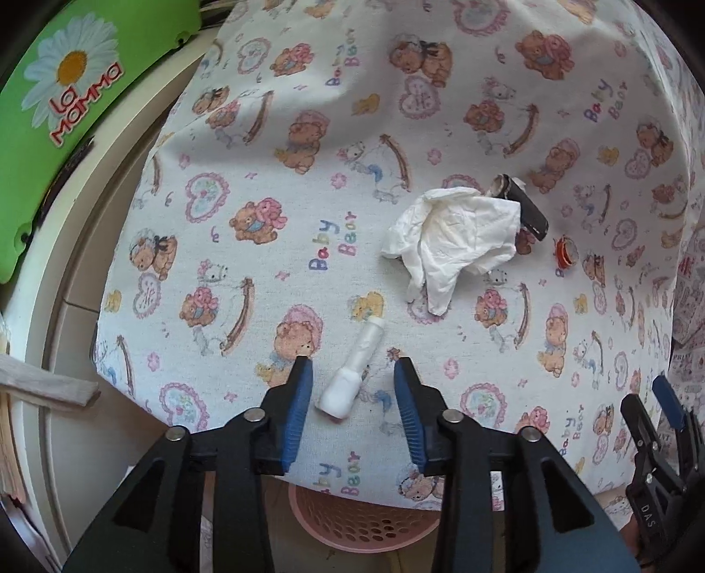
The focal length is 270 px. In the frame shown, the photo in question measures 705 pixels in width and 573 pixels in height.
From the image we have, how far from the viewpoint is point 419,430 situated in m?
0.07

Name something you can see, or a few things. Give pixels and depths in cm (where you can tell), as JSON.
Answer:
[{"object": "small red-orange ring", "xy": [565, 252]}, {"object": "rolled white paper twist", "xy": [355, 373], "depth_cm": 12.9}, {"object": "pink perforated basket", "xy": [366, 516], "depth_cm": 34.8}, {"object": "green La Mamma tub", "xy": [57, 88]}, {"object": "bear-print cloth", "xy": [273, 185], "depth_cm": 15.0}, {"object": "dark tube", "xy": [525, 207], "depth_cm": 12.2}]

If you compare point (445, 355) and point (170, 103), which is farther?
point (170, 103)

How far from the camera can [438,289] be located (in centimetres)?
13.1

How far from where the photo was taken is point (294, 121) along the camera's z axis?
5.13 inches

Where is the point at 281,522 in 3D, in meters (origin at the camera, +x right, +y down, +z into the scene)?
(-0.146, 0.482, 0.408)

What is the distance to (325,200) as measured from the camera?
151 mm

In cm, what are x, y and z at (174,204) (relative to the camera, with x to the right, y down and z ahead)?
(-11.3, -5.7, 13.9)

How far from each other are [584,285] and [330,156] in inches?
8.31

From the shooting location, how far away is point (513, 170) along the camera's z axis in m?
0.14

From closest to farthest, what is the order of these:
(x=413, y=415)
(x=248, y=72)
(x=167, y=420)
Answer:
(x=413, y=415)
(x=167, y=420)
(x=248, y=72)

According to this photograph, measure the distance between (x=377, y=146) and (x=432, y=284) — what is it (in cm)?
9.3

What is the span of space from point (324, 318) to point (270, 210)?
0.07m

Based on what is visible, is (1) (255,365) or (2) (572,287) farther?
(2) (572,287)

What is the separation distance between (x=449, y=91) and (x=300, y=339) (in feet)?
0.52

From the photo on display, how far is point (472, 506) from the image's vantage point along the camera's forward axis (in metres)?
0.04

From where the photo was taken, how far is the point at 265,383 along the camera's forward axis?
0.411 feet

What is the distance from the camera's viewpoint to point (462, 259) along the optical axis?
12.8 cm
